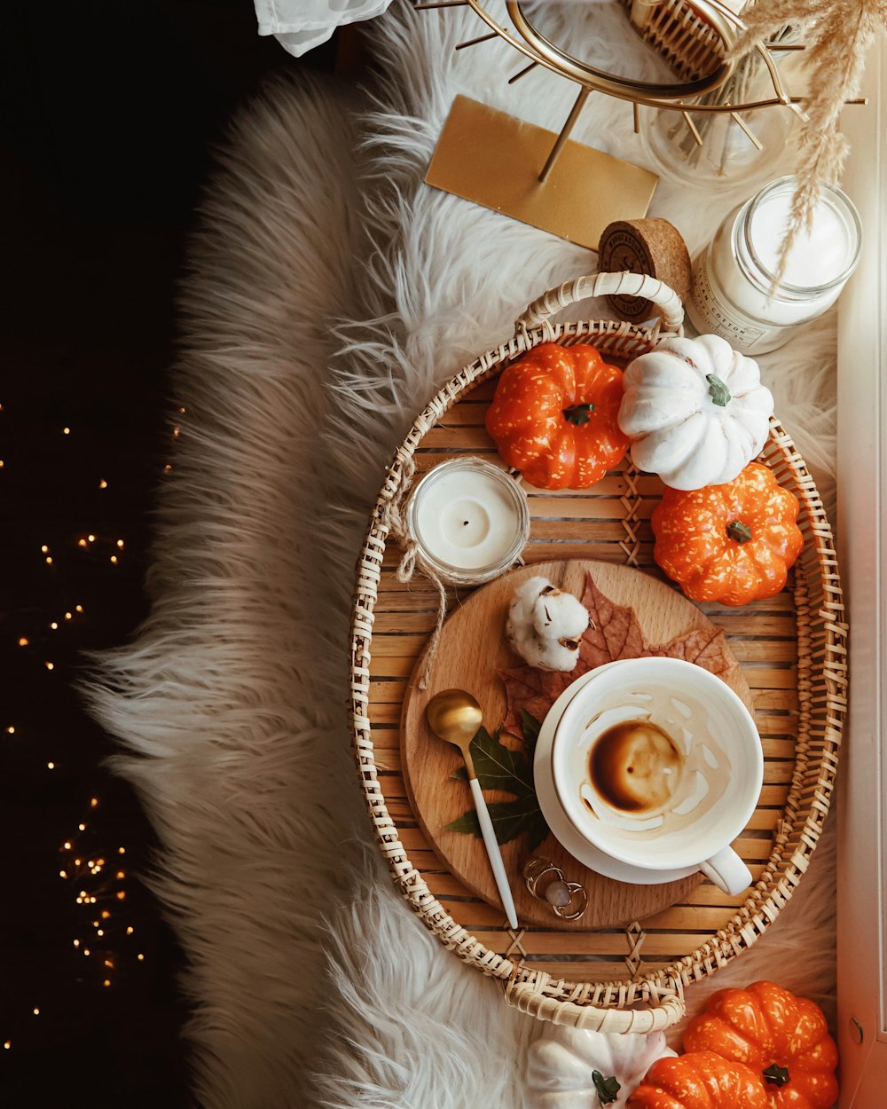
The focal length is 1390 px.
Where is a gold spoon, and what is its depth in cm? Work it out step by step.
Position in the image: (460, 732)
Endpoints: (447, 690), (515, 927)
Apparent size = sqrt((515 - 447)^2 + (927 - 690)^2) = 247 px
Actual size ≈ 13.6 cm
Distance from the camera = focal length * actual size / apparent size = 1390 * 13.6 / 247 = 76.5 cm
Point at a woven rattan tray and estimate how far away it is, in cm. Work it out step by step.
Position in the image: (755, 634)
Endpoints: (555, 291), (644, 1028)
Apparent size = sqrt((644 - 555)^2 + (1028 - 291)^2) = 742 px
Actual size ≈ 42.2 cm
Distance from the camera = focal length * actual size / apparent size = 1390 * 42.2 / 742 = 79.1 cm
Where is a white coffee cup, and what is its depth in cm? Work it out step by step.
Position in the image: (660, 768)
Endpoints: (593, 673), (744, 888)
Apparent size = sqrt((744 - 593)^2 + (888 - 673)^2) = 263 px
Actual size ≈ 14.1 cm
Distance from the camera = focal length * actual size / apparent size = 1390 * 14.1 / 263 = 74.5 cm
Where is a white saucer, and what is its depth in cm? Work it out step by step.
Position in the image: (564, 823)
Endpoints: (542, 721), (622, 881)
Apparent size = sqrt((622 - 542)^2 + (881 - 721)^2) = 179 px
Actual size ≈ 9.6 cm
Distance from the camera = focal length * actual size / apparent size = 1390 * 9.6 / 179 = 74.5 cm
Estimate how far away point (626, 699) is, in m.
0.750
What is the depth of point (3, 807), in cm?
102.8
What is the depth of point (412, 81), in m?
0.882
